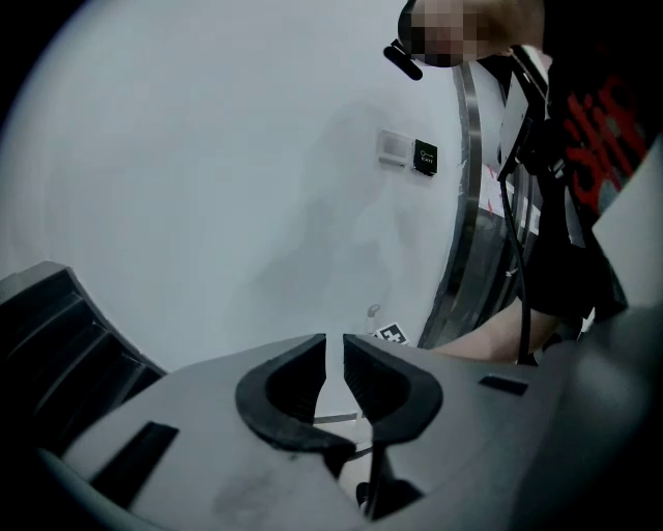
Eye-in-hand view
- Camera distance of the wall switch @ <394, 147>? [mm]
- 339 millimeters
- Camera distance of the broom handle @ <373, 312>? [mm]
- 479 millimeters
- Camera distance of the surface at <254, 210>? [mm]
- 337 millimeters
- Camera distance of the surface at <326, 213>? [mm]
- 369 millimeters
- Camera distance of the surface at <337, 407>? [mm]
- 623 millimeters
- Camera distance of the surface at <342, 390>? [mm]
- 579 millimeters
